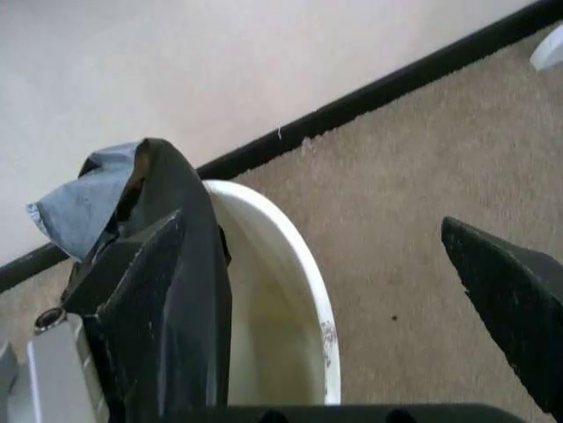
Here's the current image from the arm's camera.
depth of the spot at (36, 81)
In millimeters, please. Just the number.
408
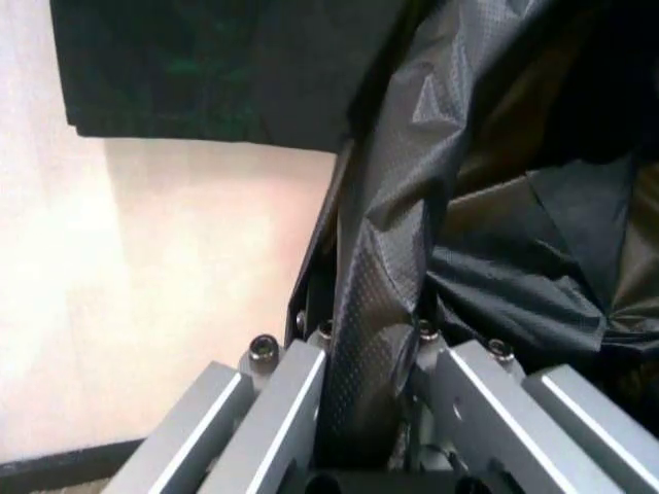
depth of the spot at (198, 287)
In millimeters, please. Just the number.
371
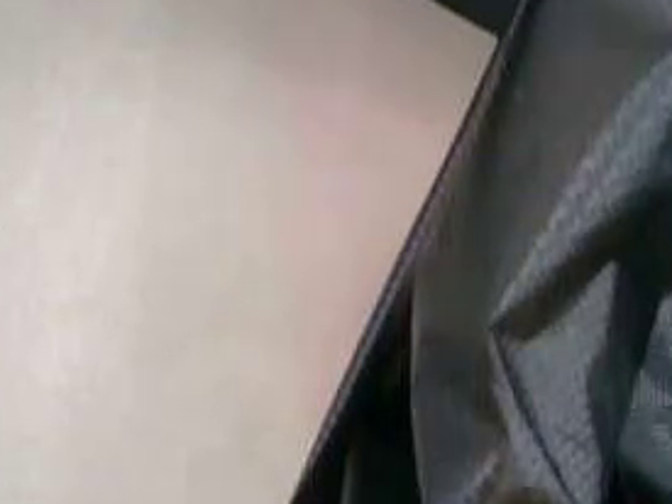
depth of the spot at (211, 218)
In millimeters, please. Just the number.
311
